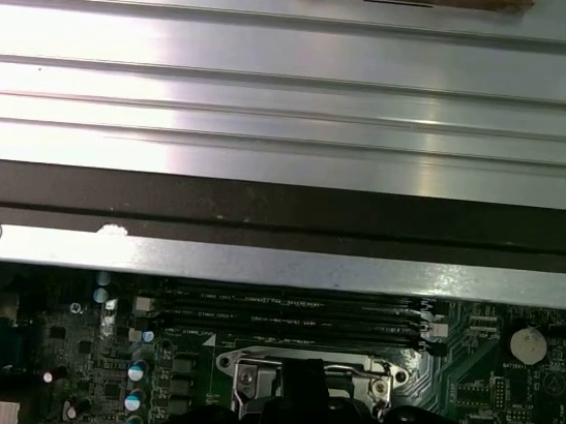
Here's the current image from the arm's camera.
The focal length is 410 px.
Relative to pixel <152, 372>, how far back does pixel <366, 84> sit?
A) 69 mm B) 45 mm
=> B)
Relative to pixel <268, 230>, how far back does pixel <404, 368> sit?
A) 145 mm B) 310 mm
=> A)
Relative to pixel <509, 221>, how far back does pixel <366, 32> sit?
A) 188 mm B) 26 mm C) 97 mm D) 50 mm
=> A)
